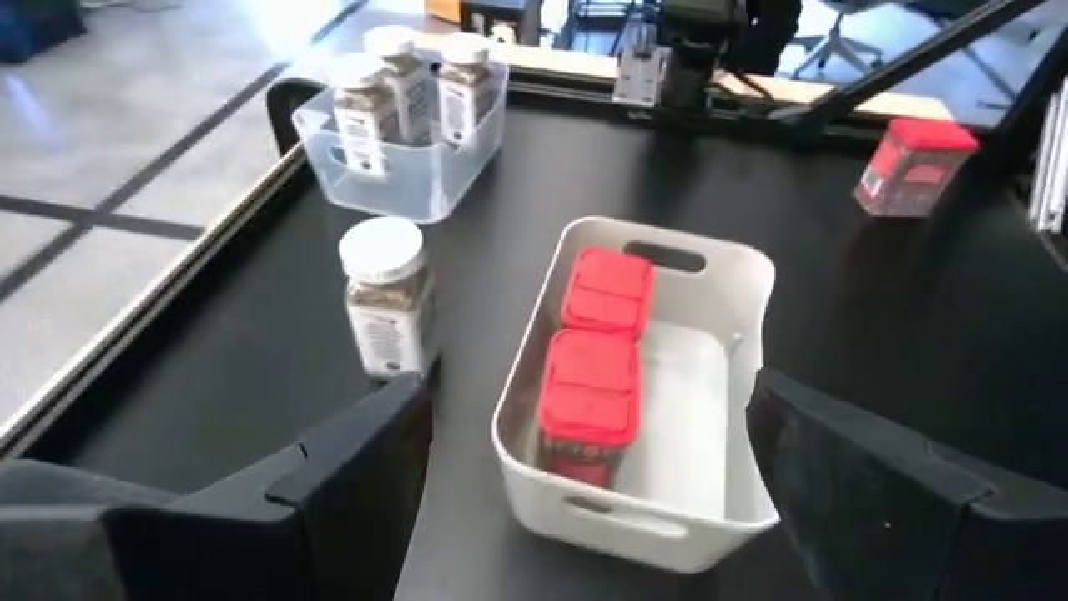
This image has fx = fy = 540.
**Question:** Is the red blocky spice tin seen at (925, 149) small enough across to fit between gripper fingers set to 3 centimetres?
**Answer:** no

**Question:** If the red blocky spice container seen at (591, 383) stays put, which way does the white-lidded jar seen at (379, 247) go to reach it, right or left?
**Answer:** right

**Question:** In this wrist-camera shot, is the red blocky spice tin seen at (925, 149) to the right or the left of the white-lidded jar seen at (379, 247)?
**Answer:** right

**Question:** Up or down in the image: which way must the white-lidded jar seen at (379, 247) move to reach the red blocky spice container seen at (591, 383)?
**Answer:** down

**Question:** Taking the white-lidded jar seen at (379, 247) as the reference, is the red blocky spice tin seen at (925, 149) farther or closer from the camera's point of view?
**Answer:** farther

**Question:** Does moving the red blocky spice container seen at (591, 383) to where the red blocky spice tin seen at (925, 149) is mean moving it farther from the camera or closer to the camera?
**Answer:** farther

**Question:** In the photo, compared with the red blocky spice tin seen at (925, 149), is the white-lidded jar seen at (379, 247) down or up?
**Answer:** down

